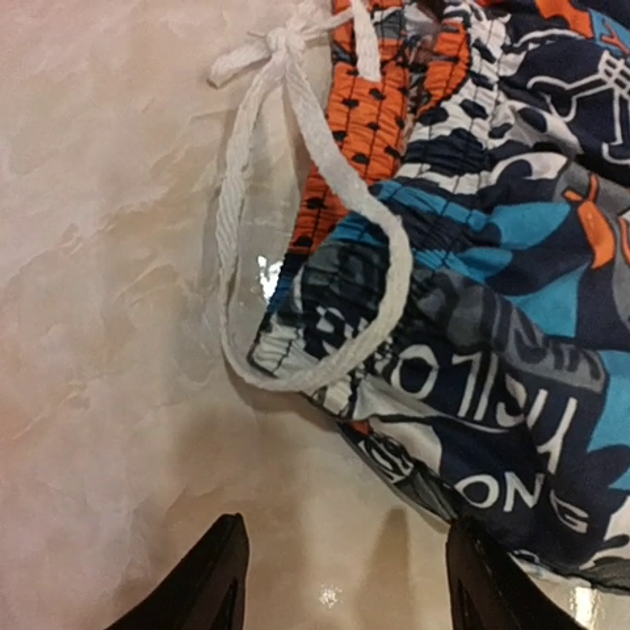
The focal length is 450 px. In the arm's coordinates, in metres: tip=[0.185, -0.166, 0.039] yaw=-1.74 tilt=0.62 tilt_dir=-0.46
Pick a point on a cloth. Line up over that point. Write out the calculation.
Cloth: at (566, 151)
Going straight down, the gripper lands at: (322, 499)
Error right in the picture ≈ 0.077 m
Error up in the picture ≈ 0.111 m
Picture right, in the arm's axes = (cos(yaw), sin(yaw)) = (cos(-1.74), sin(-1.74)) = (-0.168, -0.986)
Picture up, in the arm's axes = (-sin(yaw), cos(yaw)) = (0.986, -0.168)
Move = error right × picture right + error up × picture up = 0.077 × (-0.168, -0.986) + 0.111 × (0.986, -0.168) = (0.097, -0.095) m
Goal = tip + move = (0.185, -0.166) + (0.097, -0.095) = (0.282, -0.261) m
Distance to move = √(0.097² + (-0.095)²) = 0.136 m
Lined up before the move (within 0.02 m)? 0.136 ≥ 0.02, so no
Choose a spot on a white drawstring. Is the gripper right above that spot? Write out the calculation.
White drawstring: at (280, 46)
Going straight down, the gripper lands at: (322, 499)
Error right in the picture ≈ -0.019 m
Error up in the picture ≈ 0.159 m
Picture right, in the arm's axes = (cos(yaw), sin(yaw)) = (cos(-1.74), sin(-1.74)) = (-0.168, -0.986)
Picture up, in the arm's axes = (-sin(yaw), cos(yaw)) = (0.986, -0.168)
Move = error right × picture right + error up × picture up = -0.019 × (-0.168, -0.986) + 0.159 × (0.986, -0.168) = (0.160, -0.008) m
Goal = tip + move = (0.185, -0.166) + (0.160, -0.008) = (0.345, -0.174) m
Distance to move = √(0.160² + (-0.008)²) = 0.160 m
Lined up (within 0.02 m)? 0.160 ≥ 0.02, so no
